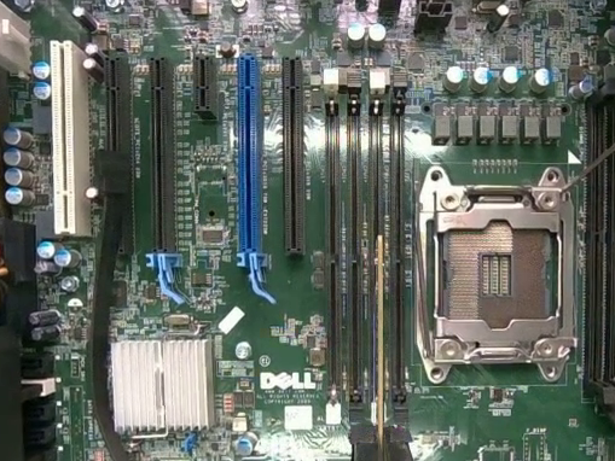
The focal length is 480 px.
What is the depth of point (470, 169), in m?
0.23
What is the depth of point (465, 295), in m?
0.23
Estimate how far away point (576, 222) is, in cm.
23.0
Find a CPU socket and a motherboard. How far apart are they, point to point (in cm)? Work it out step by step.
CPU socket: pixel (492, 244), depth ≈ 22.7 cm
Motherboard: pixel (365, 238), depth ≈ 22.7 cm
Difference in the image plane ≈ 6.1 cm
Depth difference = 22.7 - 22.7 = 0.0 cm
Straight-line distance = sqrt(difference in the image plane^2 + depth difference^2) = sqrt(6.1^2 + 0.0^2) = 6.1 cm
